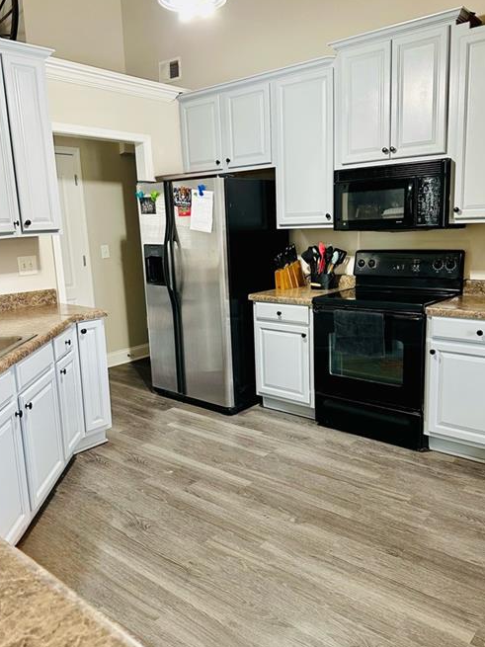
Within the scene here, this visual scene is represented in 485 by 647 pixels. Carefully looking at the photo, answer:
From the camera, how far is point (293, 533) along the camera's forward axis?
2.38 metres

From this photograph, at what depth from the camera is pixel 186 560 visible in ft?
7.29

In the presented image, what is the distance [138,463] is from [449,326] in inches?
75.9

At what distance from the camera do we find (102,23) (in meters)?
4.91

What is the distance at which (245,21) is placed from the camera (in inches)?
167

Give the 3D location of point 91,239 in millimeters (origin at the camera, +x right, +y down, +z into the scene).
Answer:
(-1417, -789, 5023)

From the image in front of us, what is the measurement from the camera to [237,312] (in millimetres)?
3823

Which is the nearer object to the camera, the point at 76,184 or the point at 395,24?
the point at 395,24

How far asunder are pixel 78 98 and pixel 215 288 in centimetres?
165

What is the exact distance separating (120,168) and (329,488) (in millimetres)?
3762

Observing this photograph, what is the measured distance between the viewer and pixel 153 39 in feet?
16.0

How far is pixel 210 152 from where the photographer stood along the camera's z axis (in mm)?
4240

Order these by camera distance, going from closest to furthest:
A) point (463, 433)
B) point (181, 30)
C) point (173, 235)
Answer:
1. point (463, 433)
2. point (173, 235)
3. point (181, 30)

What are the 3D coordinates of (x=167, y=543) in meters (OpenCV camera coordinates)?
(-0.33, 0.96, 2.34)

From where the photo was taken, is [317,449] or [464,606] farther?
[317,449]

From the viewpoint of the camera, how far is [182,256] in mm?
3841

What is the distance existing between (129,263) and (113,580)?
3700mm

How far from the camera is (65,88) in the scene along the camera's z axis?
3.68 metres

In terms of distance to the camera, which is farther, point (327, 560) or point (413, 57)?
point (413, 57)

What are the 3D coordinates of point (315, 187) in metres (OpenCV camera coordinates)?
(0.50, -0.93, 3.61)

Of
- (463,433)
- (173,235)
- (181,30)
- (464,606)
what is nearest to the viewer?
(464,606)

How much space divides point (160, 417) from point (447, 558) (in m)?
2.23

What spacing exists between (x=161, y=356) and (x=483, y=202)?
2.55 meters
